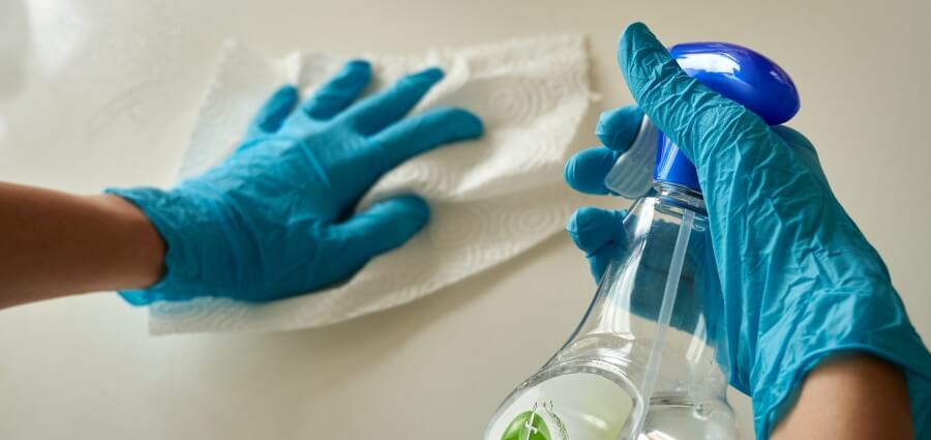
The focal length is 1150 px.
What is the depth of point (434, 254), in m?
0.62
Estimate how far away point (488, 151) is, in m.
0.65
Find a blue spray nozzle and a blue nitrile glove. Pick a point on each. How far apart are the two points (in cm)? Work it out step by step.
Blue spray nozzle: at (723, 80), depth: about 43.8 cm
Blue nitrile glove: at (297, 192), depth: about 62.2 cm
Gap in the image plane: about 19.3 cm
Depth gap = 62.2 - 43.8 = 18.4 cm
Straight-line distance = sqrt(gap in the image plane^2 + depth gap^2) = sqrt(19.3^2 + 18.4^2) = 26.7 cm
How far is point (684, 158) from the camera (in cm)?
44.4
